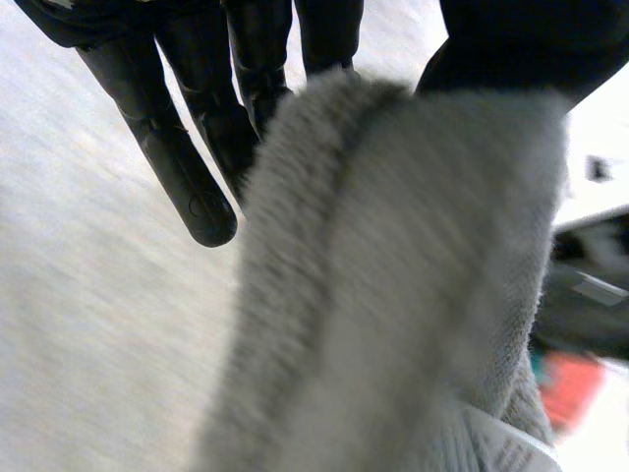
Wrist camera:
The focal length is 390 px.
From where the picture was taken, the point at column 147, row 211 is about 26.2 in away.
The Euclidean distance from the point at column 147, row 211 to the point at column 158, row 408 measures 12.6 in.
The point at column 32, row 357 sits 20.0 in from the camera.
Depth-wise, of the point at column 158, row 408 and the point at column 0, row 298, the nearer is the point at column 0, row 298.
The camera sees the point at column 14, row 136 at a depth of 22.4 in.
